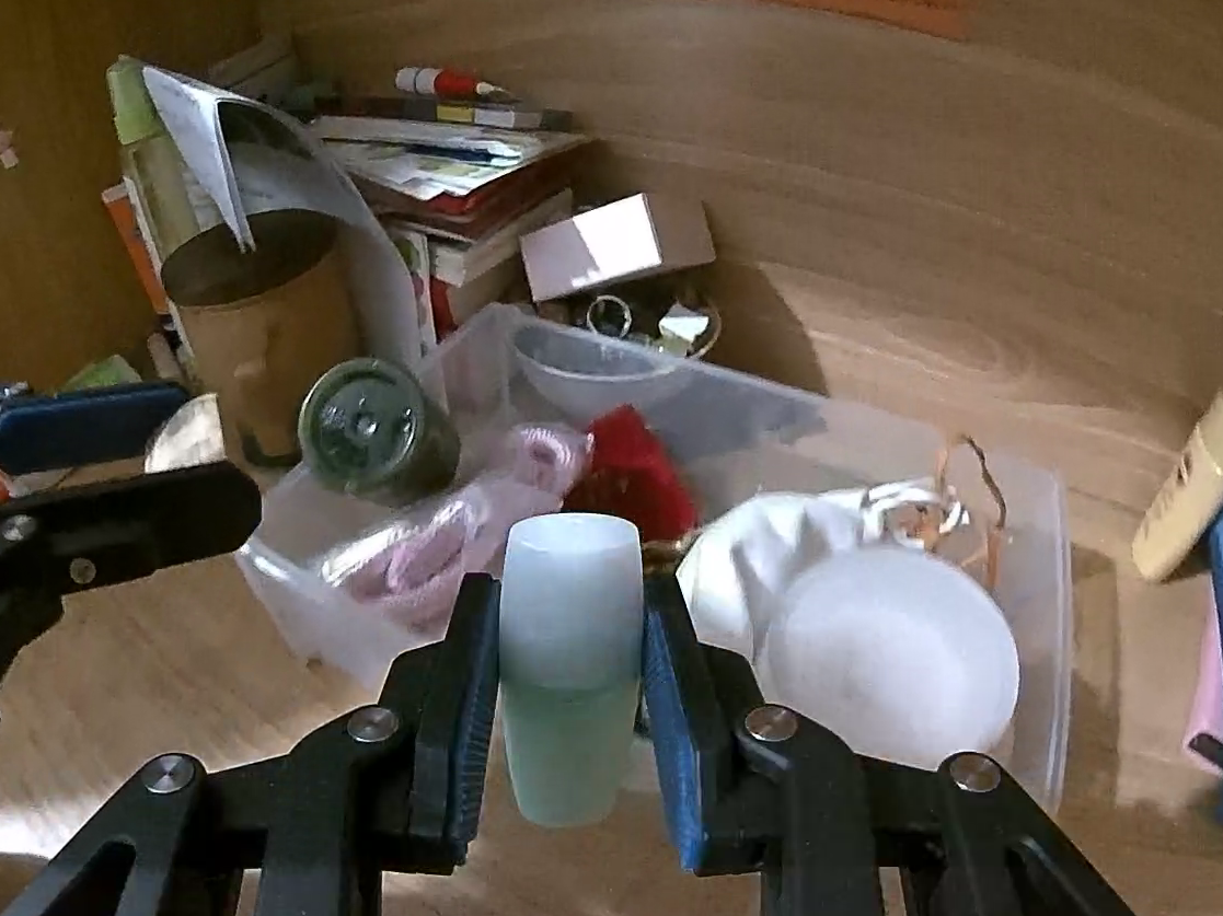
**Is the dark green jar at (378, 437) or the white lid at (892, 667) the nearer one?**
the white lid

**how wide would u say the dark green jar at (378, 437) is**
about 5.0 cm

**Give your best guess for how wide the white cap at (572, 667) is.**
about 2.4 cm

